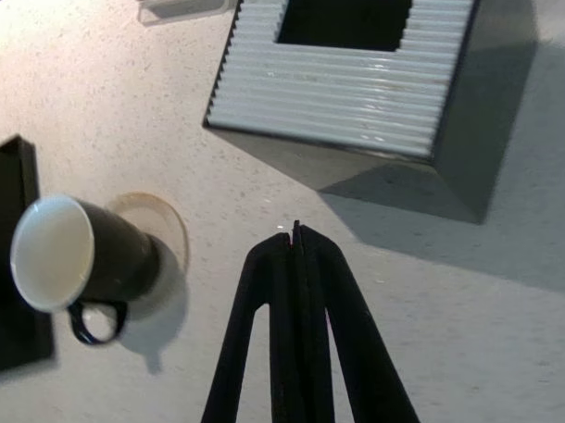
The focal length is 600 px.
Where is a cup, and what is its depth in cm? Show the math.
Position in the image: (82, 254)
Edge pixels: (17, 223), (133, 300)
Size in the image = √((133 − 17)² + (300 − 223)²) = 139 px
Actual size ≈ 11.1 cm
Distance from the camera = focal length × actual size / size in the image = 600 × 11.1 / 139 = 47.9 cm
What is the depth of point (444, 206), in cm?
36.2
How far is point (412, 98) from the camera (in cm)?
27.1
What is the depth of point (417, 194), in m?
0.34
